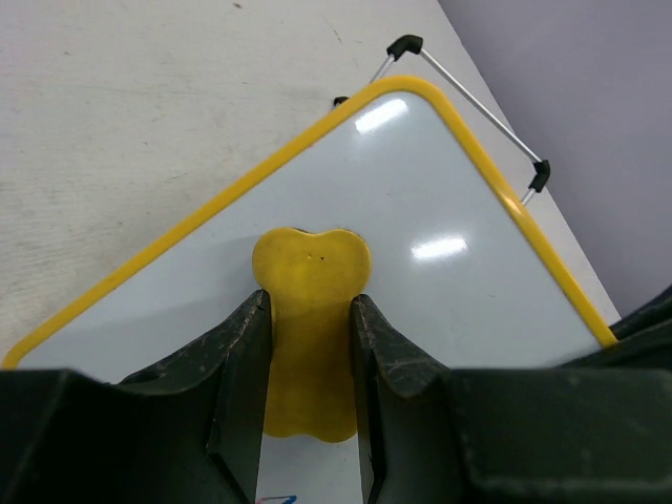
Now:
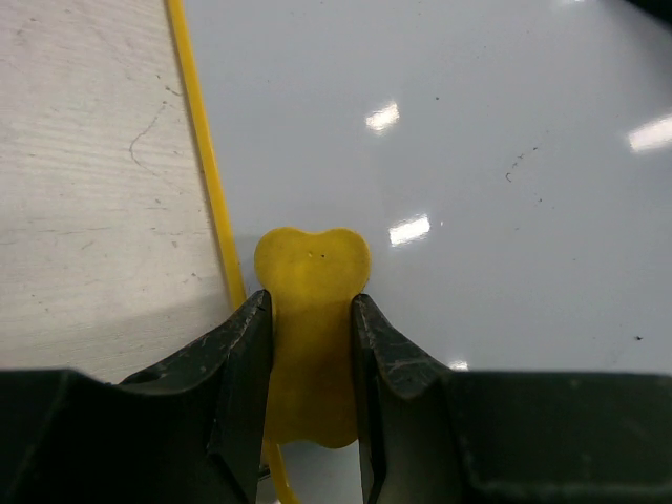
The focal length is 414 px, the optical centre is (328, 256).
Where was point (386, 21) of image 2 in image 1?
hidden
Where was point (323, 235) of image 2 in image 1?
moved
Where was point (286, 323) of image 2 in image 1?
moved
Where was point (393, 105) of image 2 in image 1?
hidden
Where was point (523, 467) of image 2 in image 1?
on the gripper
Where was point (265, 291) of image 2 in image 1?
on the gripper
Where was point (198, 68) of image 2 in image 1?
hidden
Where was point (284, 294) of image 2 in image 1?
moved
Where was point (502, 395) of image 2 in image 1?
on the gripper
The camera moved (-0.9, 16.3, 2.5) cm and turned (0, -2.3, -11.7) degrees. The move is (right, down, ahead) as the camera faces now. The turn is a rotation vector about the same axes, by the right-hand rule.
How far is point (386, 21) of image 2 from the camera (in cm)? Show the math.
In image 1: hidden, so can't triangulate
Depth: about 27.7 cm
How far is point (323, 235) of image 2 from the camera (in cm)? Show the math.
In image 1: it moved, so can't triangulate
Depth: about 13.6 cm
